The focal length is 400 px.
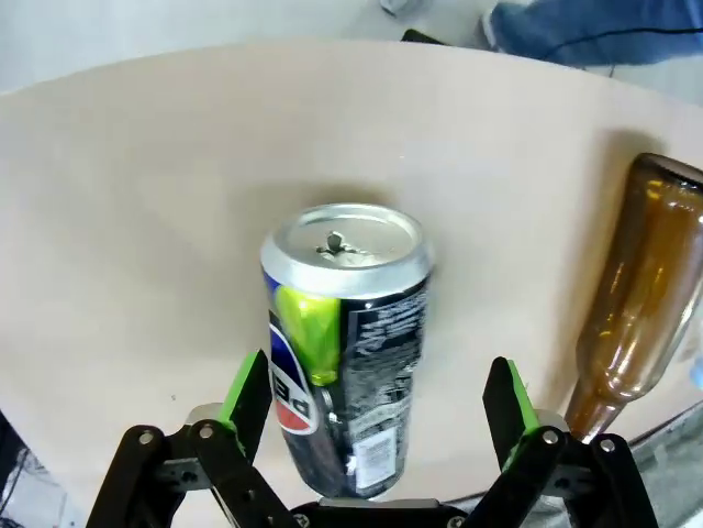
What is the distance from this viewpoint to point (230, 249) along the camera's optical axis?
0.140m

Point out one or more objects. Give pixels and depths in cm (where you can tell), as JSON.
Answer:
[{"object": "brown glass bottle", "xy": [643, 298]}, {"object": "bench", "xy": [133, 198], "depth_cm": 12.4}, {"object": "dark blue can", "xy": [352, 331], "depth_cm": 10.7}]

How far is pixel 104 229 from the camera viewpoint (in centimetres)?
12.7

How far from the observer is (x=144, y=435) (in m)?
0.093

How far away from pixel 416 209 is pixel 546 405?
173mm

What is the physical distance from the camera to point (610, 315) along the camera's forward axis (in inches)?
6.26

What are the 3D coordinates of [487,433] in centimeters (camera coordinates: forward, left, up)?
(23.1, -8.7, -10.5)

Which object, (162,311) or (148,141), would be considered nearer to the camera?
(148,141)

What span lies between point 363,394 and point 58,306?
0.133 meters

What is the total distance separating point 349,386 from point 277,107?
0.089m

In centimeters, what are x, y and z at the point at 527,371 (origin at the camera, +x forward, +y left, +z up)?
(20.4, -9.9, -5.7)

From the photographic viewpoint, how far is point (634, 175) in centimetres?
14.2

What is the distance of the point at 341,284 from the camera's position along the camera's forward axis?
10.2 cm

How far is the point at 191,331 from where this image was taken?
156mm

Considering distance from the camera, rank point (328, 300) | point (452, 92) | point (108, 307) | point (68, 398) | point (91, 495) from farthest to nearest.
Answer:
1. point (91, 495)
2. point (68, 398)
3. point (108, 307)
4. point (452, 92)
5. point (328, 300)

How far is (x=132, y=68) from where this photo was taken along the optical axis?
10.2cm

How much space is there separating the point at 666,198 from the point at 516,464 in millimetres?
118

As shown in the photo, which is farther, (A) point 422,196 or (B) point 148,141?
(A) point 422,196
